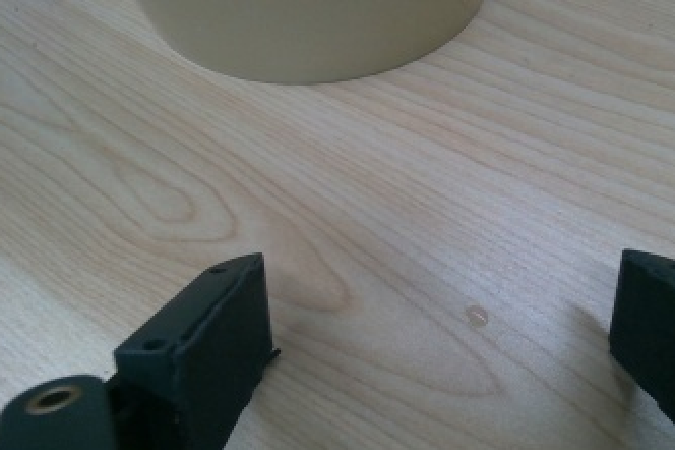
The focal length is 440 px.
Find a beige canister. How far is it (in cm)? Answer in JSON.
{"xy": [279, 41], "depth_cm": 13.0}
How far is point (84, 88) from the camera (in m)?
0.144
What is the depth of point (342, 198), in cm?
12.2
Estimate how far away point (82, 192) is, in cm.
12.3
